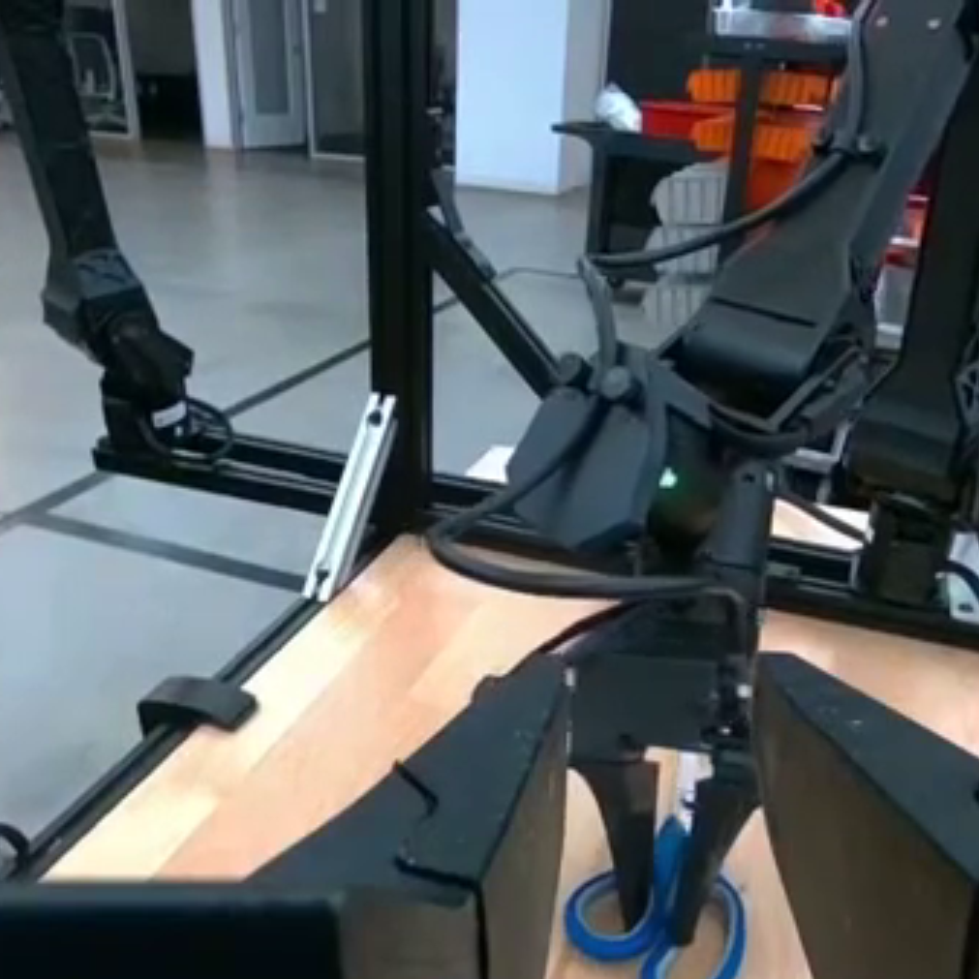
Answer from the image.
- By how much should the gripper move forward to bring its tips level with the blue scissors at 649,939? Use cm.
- 21.2 centimetres
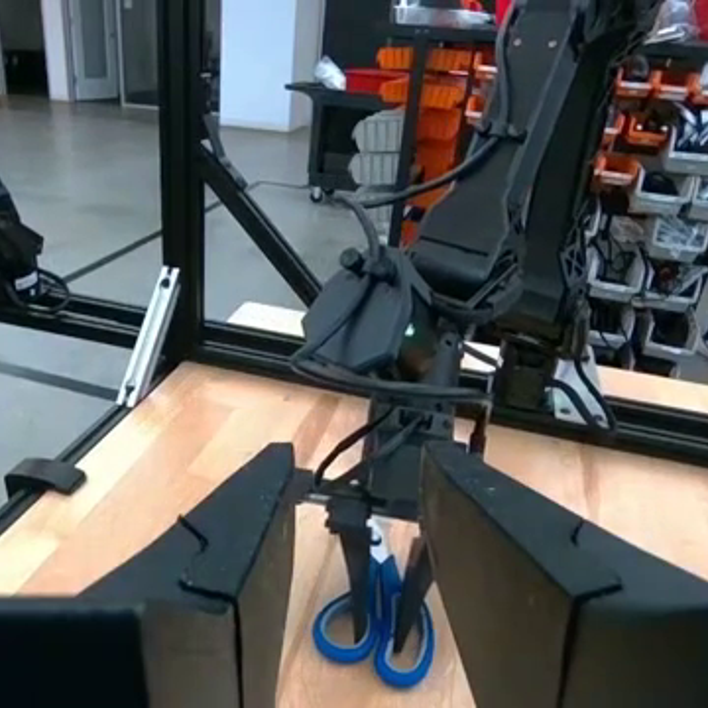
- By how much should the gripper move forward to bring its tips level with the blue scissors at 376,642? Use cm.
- 21.3 centimetres
